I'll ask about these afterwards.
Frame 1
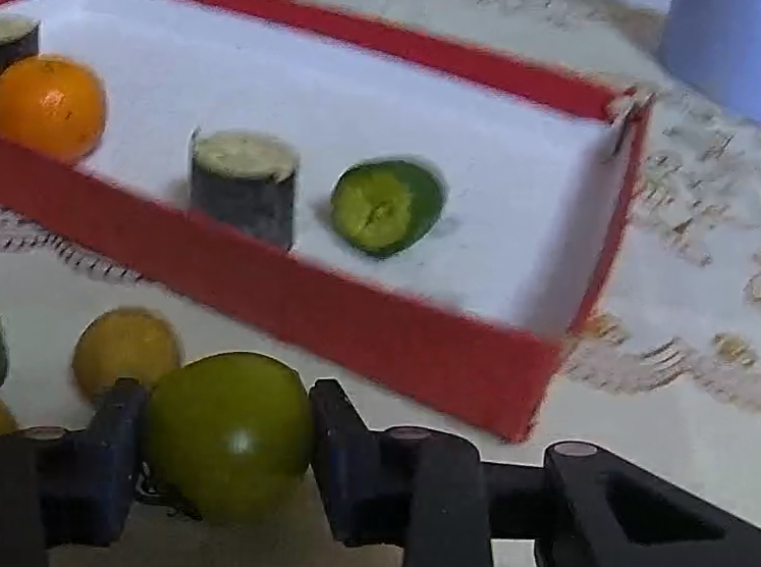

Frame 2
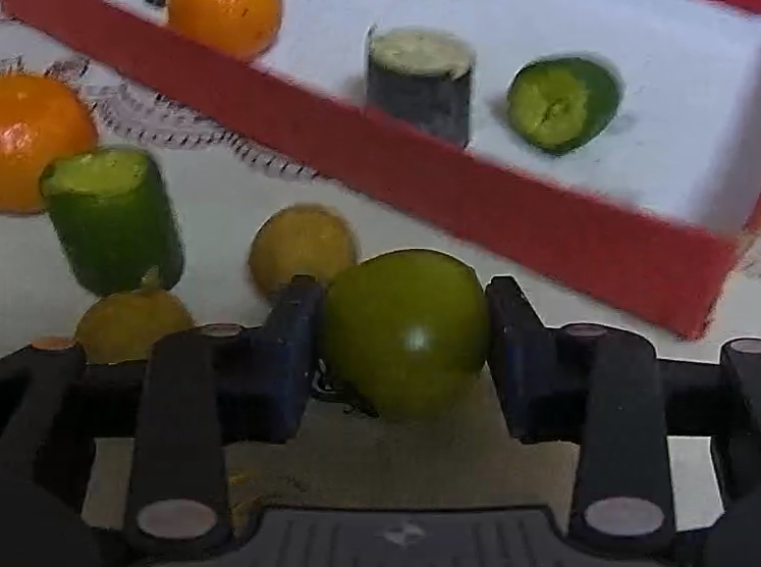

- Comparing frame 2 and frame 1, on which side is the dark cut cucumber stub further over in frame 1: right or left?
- Left
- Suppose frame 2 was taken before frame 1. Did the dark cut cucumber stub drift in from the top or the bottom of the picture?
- The top
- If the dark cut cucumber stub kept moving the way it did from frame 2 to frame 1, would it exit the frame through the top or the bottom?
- The bottom
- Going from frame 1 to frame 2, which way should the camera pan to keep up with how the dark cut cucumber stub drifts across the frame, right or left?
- Right
